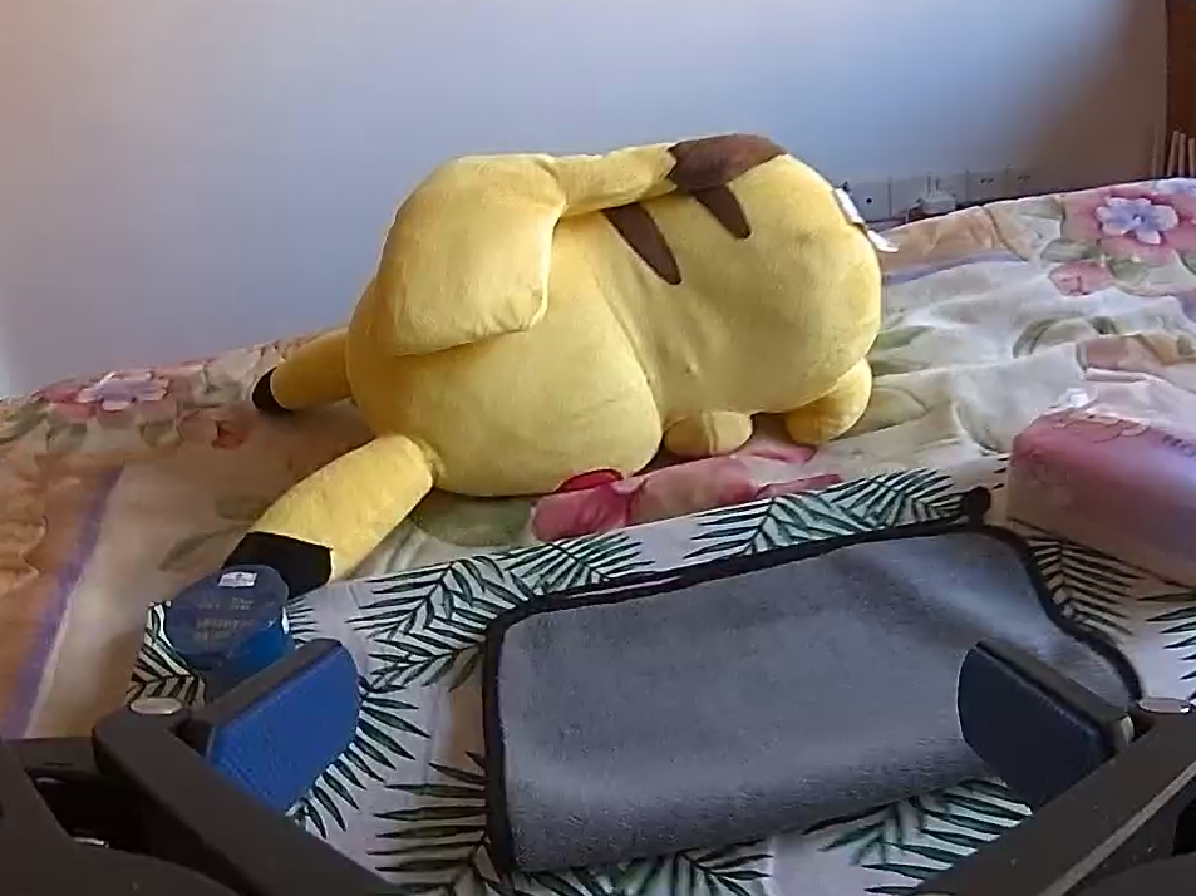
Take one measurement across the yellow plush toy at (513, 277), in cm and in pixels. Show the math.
Real size ~ 21.2 cm
Edge pixels: (479, 157), (571, 477)
Size in the image = sqrt((571 - 479)**2 + (477 - 157)**2) = 333 px
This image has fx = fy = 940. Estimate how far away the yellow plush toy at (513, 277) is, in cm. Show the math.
Depth = focal length * real size / size in the image = 940 * 21.2 / 333 = 59.8 cm
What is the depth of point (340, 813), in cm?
36.3
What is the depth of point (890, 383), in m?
0.686
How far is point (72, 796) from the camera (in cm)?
8.0
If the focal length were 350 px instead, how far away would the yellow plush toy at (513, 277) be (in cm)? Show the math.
Depth = focal length * real size / size in the image = 350 * 21.2 / 333 = 22.3 cm
